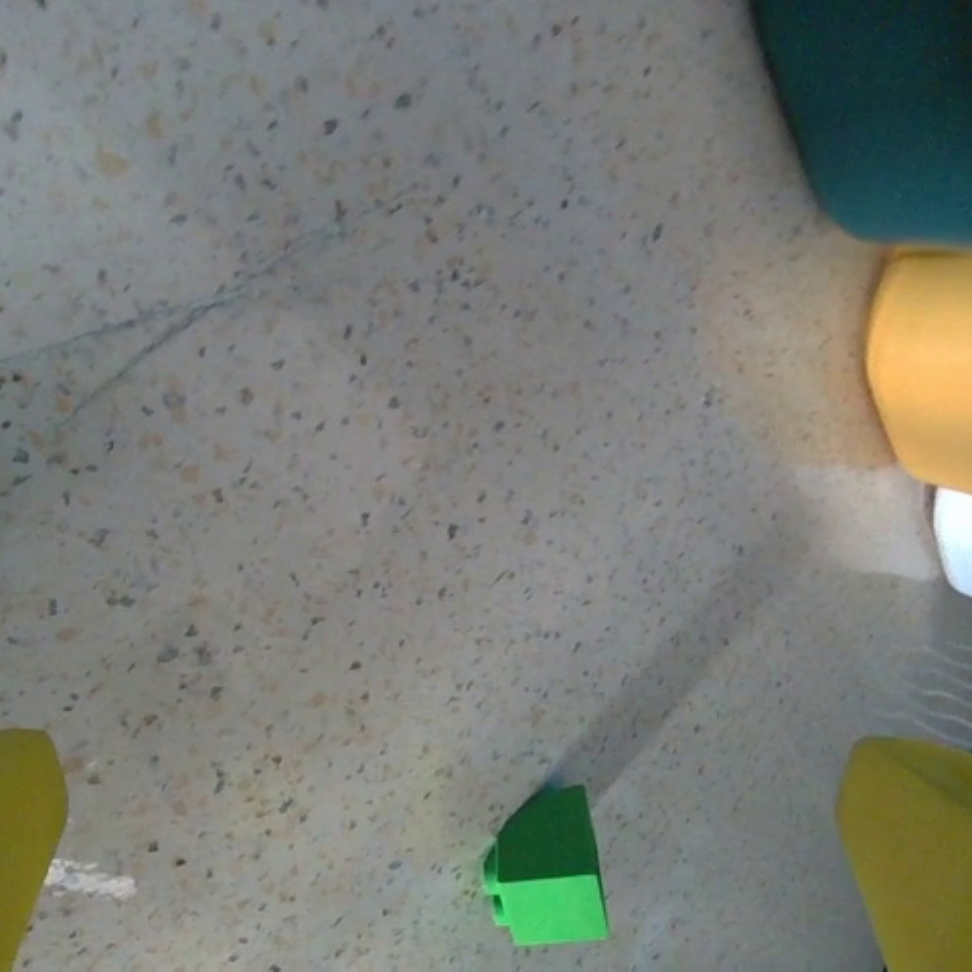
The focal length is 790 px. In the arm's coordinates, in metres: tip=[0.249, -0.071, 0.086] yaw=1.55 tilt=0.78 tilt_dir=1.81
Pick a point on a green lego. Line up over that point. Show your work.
Green lego: at (543, 881)
Spot straight below the gripper: (167, 582)
Error right in the image ≈ 0.089 m
Error up in the image ≈ -0.111 m
Image right, in the arm's axes = (cos(yaw), sin(yaw)) = (cos(1.55), sin(1.55)) = (0.021, 1.000)
Image up, in the arm's axes = (-sin(yaw), cos(yaw)) = (-1.000, 0.021)
Move = error right × image right + error up × image up = 0.089 × (0.021, 1.000) + (-0.111) × (-1.000, 0.021) = (0.113, 0.087) m
Target = tip + move = (0.249, -0.071) + (0.113, 0.087) = (0.362, 0.016) m
Length of the move = √(0.113² + 0.087²) = 0.143 m
Lined up before the move (within 0.02 m)? 0.143 ≥ 0.02, so no
